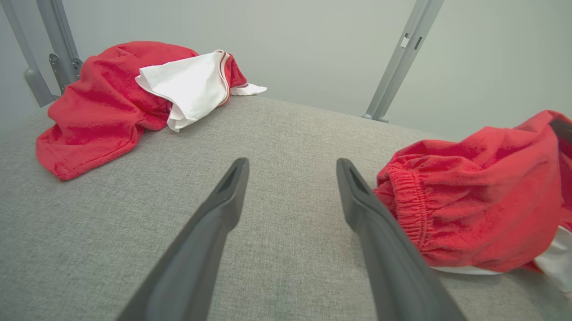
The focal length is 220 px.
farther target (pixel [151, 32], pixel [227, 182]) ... Pixel [151, 32].
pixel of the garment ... [469, 195]
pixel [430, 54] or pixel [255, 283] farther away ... Pixel [430, 54].
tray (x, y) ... Can't see any tray.
